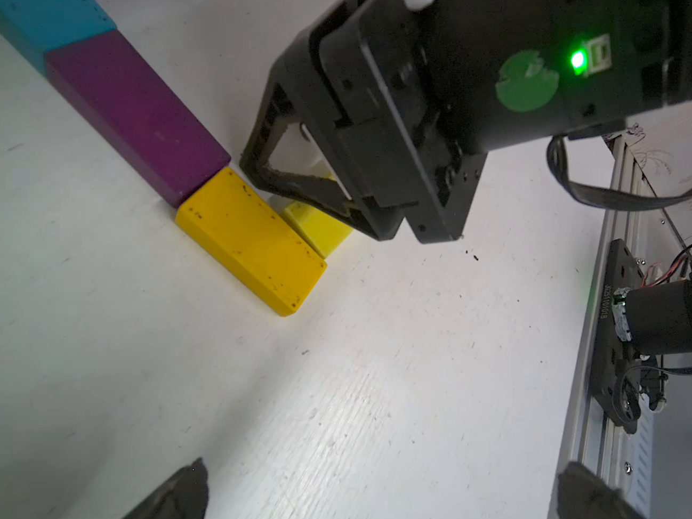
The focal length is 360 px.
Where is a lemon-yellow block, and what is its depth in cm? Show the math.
Pixel: (318, 225)
Endpoints: (293, 201), (339, 245)
Size in pixels = √((339 − 293)² + (245 − 201)²) = 64 px
Actual size ≈ 2.9 cm
Distance from the camera = focal length × actual size / size in pixels = 360 × 2.9 / 64 = 16.3 cm
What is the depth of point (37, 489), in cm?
10.8
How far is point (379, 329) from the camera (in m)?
0.197
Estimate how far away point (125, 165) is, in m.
0.142
